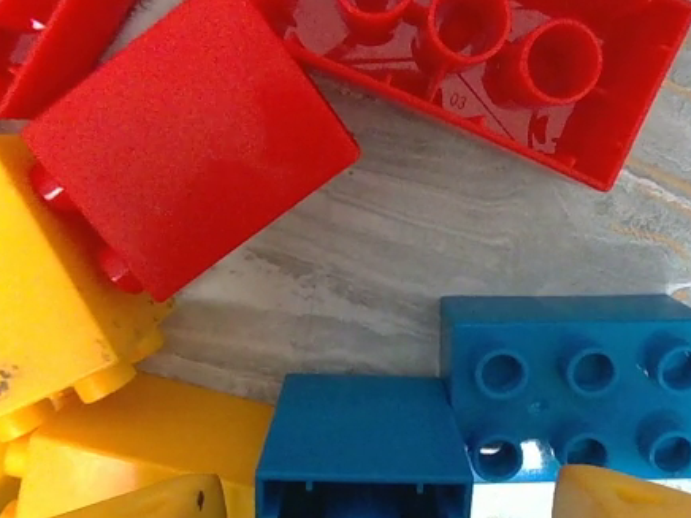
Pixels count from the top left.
At what distance from the camera does the blue lego @ <363, 496> appear? Answer: About 9.5cm
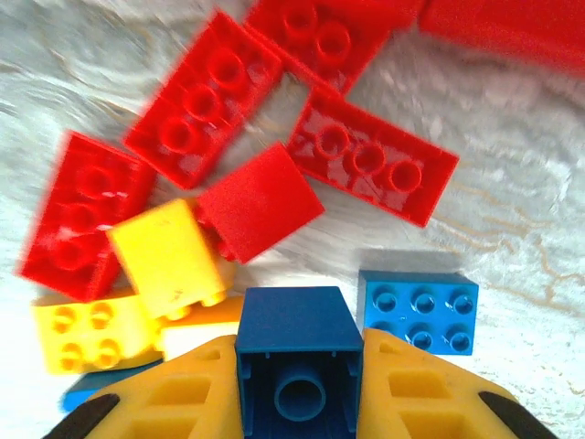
At what distance from the camera does the yellow brick @ <169, 256> appear? Answer: About 13.5cm
